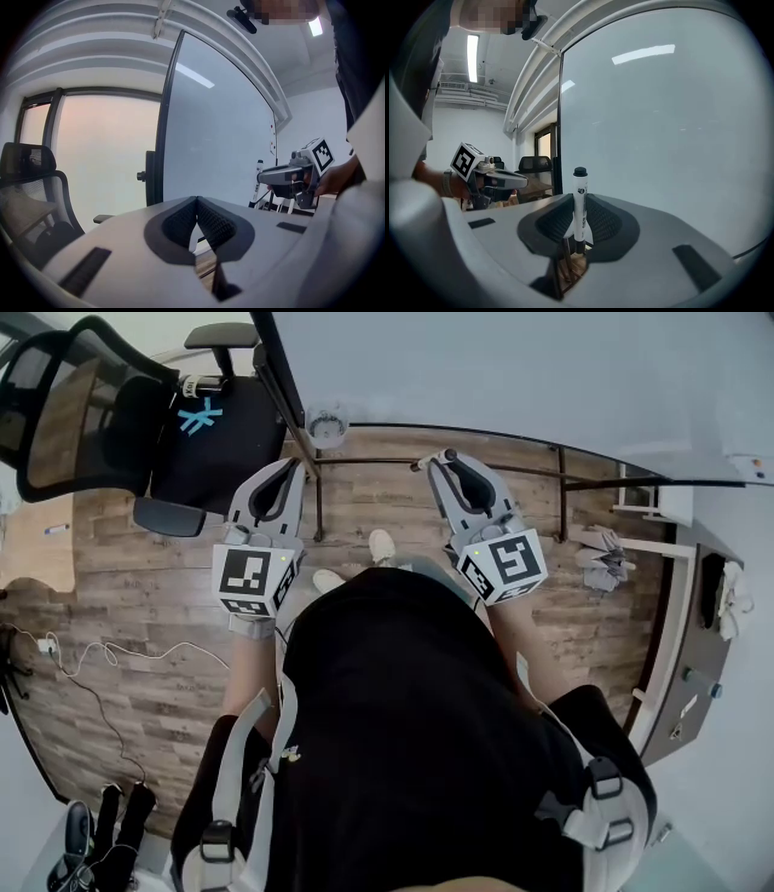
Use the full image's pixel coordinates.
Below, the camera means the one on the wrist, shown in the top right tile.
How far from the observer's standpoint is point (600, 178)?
22.4cm

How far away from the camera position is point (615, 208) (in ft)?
0.231

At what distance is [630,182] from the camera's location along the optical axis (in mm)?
178

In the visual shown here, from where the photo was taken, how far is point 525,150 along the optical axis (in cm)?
208.7

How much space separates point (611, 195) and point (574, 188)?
14.4cm

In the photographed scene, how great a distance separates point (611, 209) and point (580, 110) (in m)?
0.271

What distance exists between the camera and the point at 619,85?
191 mm

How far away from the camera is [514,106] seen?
1250mm

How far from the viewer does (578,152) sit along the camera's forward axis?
10.72 inches

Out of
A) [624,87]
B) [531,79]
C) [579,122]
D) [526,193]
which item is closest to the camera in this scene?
[624,87]

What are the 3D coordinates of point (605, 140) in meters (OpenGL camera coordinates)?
(0.058, 0.027, -0.218)

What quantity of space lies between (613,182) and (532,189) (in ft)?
3.270

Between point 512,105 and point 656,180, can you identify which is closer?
point 656,180

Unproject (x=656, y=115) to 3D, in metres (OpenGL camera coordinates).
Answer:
(0.150, 0.072, -0.145)

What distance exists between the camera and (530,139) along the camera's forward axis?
7.158ft

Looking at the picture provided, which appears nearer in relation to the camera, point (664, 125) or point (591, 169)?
point (664, 125)

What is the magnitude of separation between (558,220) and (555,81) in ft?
4.061
